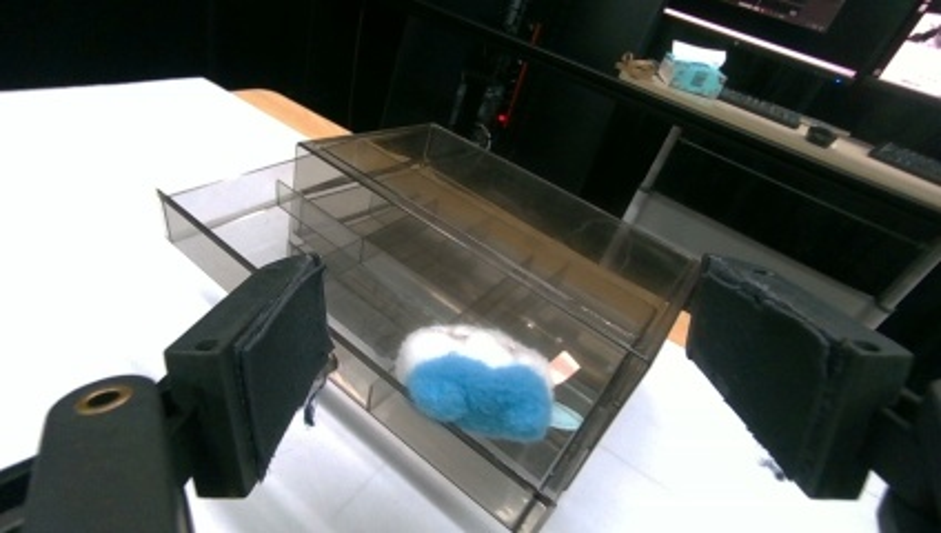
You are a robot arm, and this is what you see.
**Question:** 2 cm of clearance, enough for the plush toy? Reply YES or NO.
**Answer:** NO

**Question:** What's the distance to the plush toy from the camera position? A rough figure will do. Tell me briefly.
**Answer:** The distance between the lens and the plush toy is 17 cm.

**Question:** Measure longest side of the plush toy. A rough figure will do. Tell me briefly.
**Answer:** The longest side of the plush toy is approximately 6 cm.

